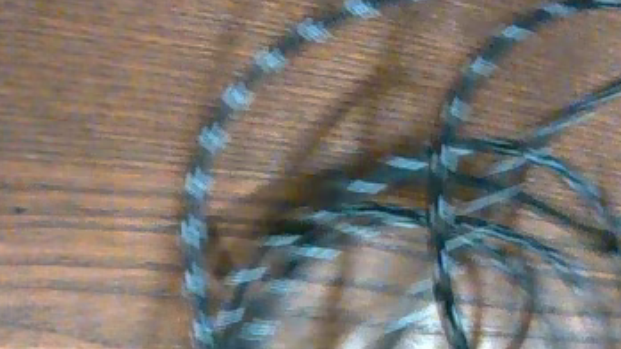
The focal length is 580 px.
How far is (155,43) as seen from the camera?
13.9 centimetres

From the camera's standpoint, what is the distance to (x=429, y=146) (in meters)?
0.17

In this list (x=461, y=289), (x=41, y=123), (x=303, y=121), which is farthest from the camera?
(x=461, y=289)

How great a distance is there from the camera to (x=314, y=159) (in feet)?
0.51

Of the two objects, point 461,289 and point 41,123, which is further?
point 461,289

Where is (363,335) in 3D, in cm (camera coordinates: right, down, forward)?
(1.5, 4.6, 16.3)

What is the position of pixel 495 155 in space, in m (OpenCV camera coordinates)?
(0.056, -0.005, 0.177)

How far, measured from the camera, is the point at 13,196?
0.419 feet

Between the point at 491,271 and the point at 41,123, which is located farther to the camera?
the point at 491,271

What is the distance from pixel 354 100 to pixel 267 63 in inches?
1.03

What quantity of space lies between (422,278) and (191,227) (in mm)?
70

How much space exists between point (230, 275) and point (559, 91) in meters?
0.12

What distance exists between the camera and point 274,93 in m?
0.15

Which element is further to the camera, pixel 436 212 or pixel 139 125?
pixel 436 212

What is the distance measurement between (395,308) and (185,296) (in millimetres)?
61

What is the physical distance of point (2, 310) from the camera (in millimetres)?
127

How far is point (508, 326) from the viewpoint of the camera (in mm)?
182

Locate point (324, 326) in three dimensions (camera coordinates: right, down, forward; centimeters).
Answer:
(0.4, 4.2, 15.8)

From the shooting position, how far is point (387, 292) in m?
0.17

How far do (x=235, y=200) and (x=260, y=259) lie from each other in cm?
1.7

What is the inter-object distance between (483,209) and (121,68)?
11.0 cm

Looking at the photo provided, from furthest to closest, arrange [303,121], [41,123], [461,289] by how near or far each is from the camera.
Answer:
[461,289], [303,121], [41,123]

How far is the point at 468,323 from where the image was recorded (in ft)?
0.58
